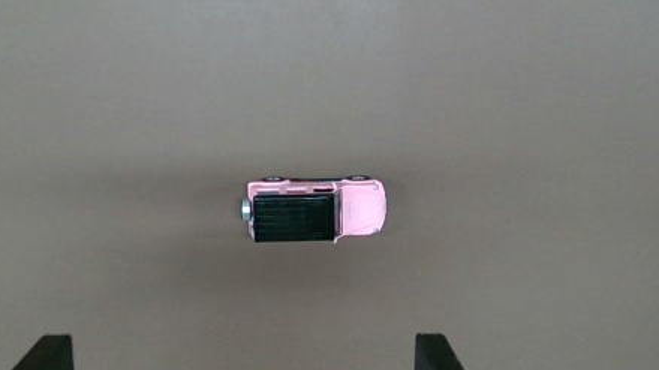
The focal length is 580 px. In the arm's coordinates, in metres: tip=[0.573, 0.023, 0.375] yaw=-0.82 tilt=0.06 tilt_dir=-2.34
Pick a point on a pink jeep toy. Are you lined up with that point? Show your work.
Pink jeep toy: pixel (282, 210)
Going straight down, the gripper lands at: (269, 132)
Error right in the image ≈ 0.011 m
Error up in the image ≈ -0.060 m
Image right, in the arm's axes = (cos(yaw), sin(yaw)) = (cos(-0.82), sin(-0.82)) = (0.682, -0.731)
Image up, in the arm's axes = (-sin(yaw), cos(yaw)) = (0.731, 0.682)
Move = error right × image right + error up × image up = 0.011 × (0.682, -0.731) + (-0.060) × (0.731, 0.682) = (-0.036, -0.049) m
New position = tip + move = (0.573, 0.023) + (-0.036, -0.049) = (0.537, -0.026) m
Distance to move = √((-0.036)² + (-0.049)²) = 0.061 m
Lined up (within 0.02 m)? 0.061 ≥ 0.02, so no
